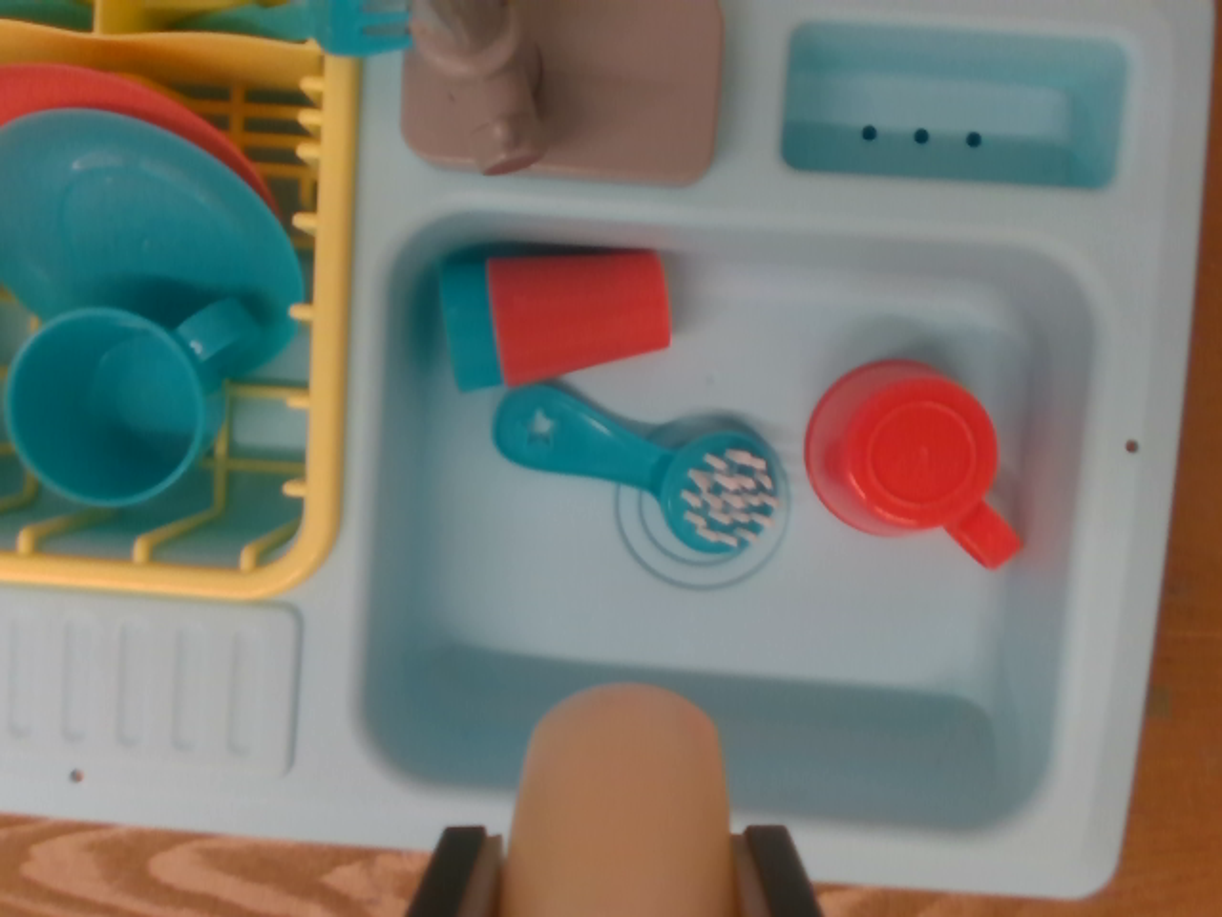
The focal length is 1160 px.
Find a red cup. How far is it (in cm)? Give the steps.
Pixel: (902, 444)
Edge pixels: (810, 423), (993, 477)
Apparent size = √((993 − 810)² + (477 − 423)²) = 191 px
True size ≈ 6.2 cm
Depth = focal length × true size ÷ apparent size = 1160 × 6.2 ÷ 191 = 37.7 cm
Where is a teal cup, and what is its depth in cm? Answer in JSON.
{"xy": [111, 400], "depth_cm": 38.0}
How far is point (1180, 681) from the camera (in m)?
0.43
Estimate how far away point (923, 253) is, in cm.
33.9
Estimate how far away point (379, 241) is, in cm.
32.6
